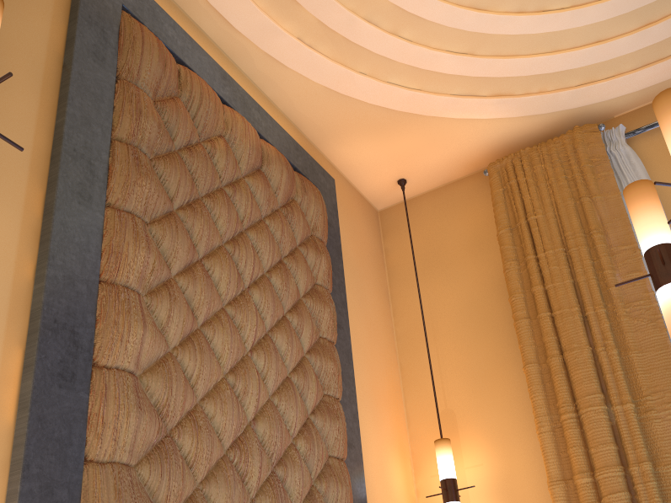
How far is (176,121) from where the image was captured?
3046 millimetres

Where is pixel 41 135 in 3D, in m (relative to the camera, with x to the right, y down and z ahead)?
(-0.95, -0.37, 2.48)

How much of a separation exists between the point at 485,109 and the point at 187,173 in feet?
6.63

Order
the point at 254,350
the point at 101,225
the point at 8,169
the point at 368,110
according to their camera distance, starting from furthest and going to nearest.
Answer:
the point at 368,110 > the point at 254,350 > the point at 101,225 > the point at 8,169

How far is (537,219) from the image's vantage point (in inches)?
166

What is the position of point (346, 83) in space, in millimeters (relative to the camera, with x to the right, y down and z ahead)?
(62, -894, 4054)

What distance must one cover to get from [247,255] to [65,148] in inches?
36.3

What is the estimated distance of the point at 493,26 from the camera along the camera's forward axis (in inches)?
149

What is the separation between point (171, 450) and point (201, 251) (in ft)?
2.77

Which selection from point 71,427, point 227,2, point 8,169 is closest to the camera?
point 71,427

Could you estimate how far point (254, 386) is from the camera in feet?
9.38

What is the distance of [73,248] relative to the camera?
2342 mm

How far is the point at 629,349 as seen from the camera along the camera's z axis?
144 inches

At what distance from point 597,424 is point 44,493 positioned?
2.58 metres

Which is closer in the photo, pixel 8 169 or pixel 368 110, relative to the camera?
pixel 8 169

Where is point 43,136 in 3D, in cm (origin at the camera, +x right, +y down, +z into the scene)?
(-95, -37, 248)

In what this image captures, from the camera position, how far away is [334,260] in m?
4.04

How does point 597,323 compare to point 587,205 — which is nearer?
point 597,323

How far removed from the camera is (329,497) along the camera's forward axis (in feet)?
10.2

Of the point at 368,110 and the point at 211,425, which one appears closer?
the point at 211,425

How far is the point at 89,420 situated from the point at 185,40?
1917mm

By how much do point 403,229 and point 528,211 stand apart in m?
0.94

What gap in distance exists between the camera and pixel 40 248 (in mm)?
2274
